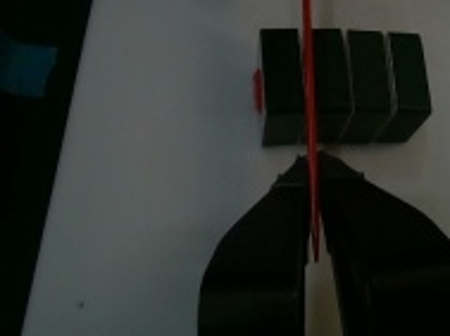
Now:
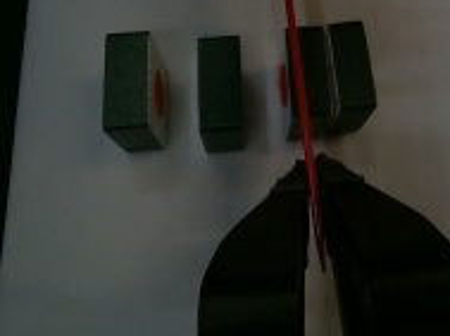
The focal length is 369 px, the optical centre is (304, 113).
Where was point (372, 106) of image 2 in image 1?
[427, 111]
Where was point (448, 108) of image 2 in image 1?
out of view
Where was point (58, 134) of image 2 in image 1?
[115, 107]
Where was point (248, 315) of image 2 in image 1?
on the gripper
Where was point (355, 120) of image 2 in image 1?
[407, 127]
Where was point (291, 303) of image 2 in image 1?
on the gripper
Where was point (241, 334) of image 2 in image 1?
on the gripper
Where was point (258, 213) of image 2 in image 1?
on the gripper
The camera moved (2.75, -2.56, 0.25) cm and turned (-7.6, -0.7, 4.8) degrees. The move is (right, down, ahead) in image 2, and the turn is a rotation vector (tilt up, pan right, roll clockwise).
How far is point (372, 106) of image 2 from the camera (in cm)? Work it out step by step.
Match in image 1: (427, 111)
Lens distortion: small
With the camera's turn undone = (427, 111) rotated by (7.6, 0.7, -4.8) degrees = (431, 51)
Parallax in x = 431 - 372 = 59 px
Pixels from centre = 431 - 304 = 127 px
Depth = (focal length * move right - pixels from centre * move ahead) / parallax = (369 * 2.75 - 127 * 0.25) / 59 = (1014.75 - 31.75) / 59 = 983 / 59 = 16.7 cm
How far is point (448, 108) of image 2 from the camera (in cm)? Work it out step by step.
Match in image 1: out of view, so can't triangulate
Depth by eye ~ 20.3 cm
